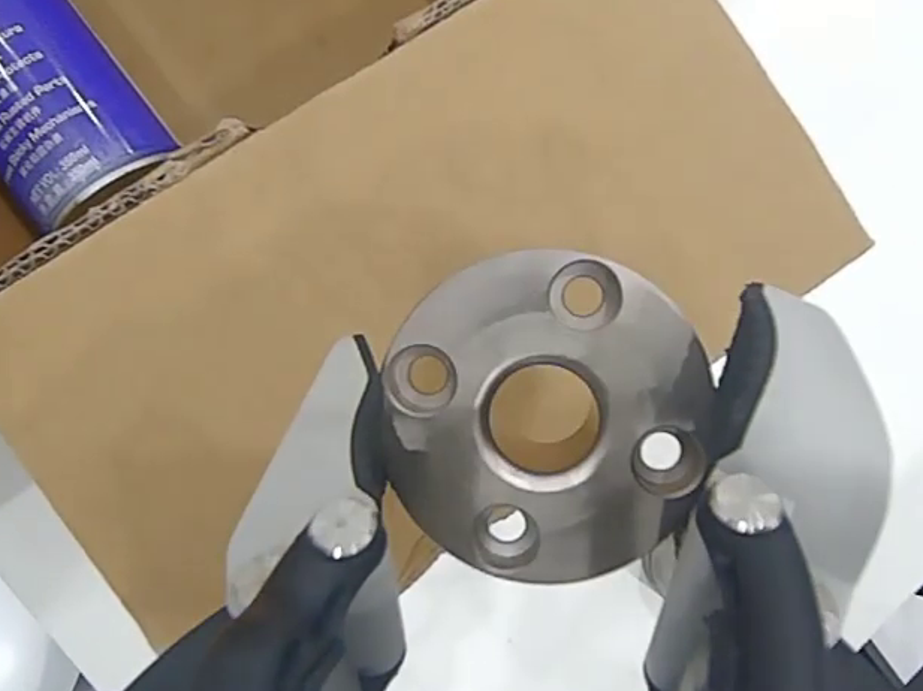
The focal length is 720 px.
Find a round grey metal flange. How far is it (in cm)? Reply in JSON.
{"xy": [522, 519], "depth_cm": 11.9}
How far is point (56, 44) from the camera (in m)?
0.26
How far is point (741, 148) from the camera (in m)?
0.20
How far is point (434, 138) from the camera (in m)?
0.19
